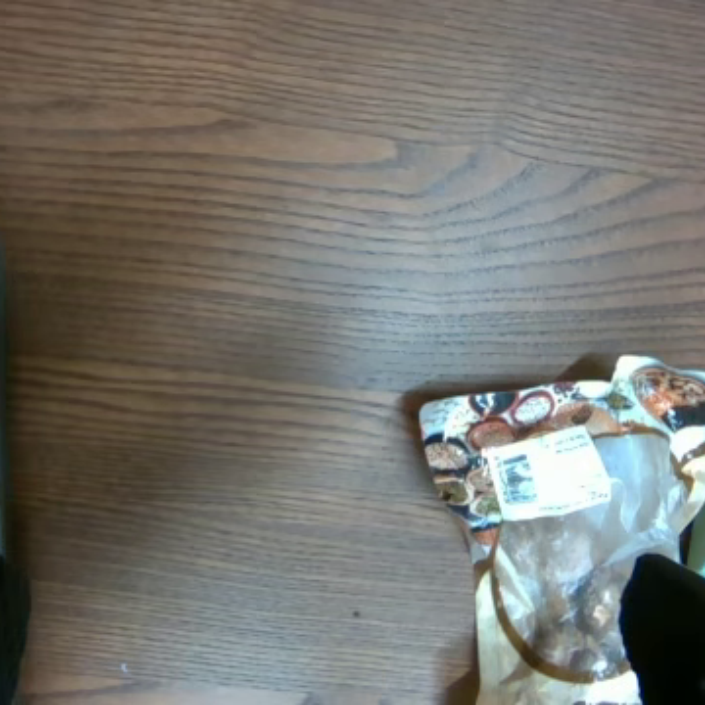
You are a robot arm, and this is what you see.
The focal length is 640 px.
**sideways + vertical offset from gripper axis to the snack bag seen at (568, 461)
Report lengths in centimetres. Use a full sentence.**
To line the gripper up with the snack bag seen at (568, 461) in its own frame, it should move 11.2 centimetres right and 9.8 centimetres down.

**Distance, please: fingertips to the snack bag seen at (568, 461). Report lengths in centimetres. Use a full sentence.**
The Euclidean distance from the gripper fingertips to the snack bag seen at (568, 461) is 22.3 centimetres.

